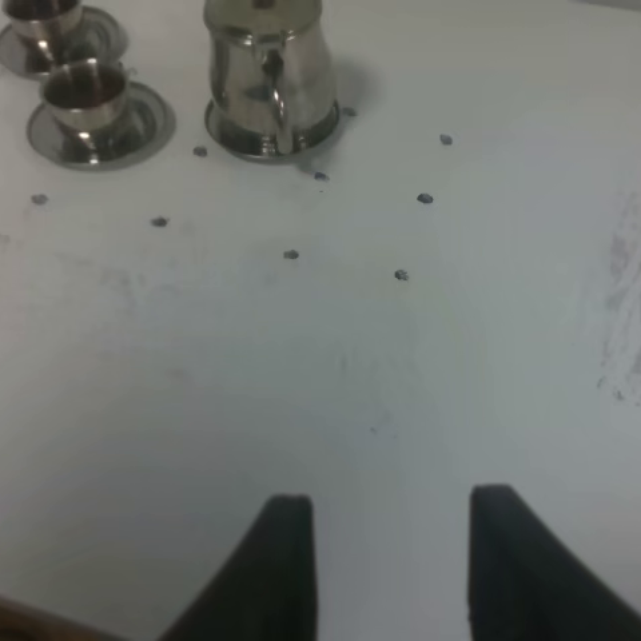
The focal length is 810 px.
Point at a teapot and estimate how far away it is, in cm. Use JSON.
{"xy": [267, 72], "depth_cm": 51.7}
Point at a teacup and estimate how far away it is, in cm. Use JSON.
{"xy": [83, 91], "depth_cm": 53.8}
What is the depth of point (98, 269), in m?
0.49
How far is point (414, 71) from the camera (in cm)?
62.5
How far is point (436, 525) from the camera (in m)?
0.39
